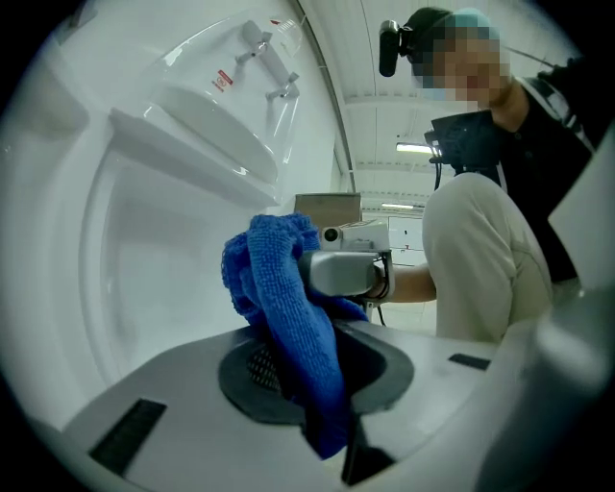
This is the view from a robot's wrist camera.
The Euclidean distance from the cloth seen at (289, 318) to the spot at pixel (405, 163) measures 4052 millimeters.
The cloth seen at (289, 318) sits 67 millimeters from the camera.
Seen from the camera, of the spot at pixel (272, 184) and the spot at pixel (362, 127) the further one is the spot at pixel (362, 127).
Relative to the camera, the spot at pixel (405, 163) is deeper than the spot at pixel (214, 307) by 2569 millimeters.
